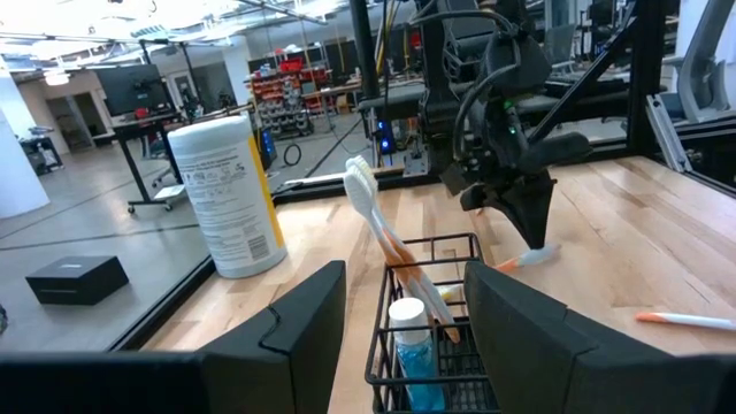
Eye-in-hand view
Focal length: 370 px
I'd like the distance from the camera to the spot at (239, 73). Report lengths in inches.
171.6 in.
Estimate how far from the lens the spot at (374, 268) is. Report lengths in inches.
18.8 in.
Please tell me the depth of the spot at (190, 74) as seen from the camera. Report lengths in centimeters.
422.5 cm.
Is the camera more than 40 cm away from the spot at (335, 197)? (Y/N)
Y.
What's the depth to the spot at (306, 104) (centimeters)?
441.3 cm.
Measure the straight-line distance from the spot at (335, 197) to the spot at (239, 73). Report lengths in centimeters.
420.9 cm.
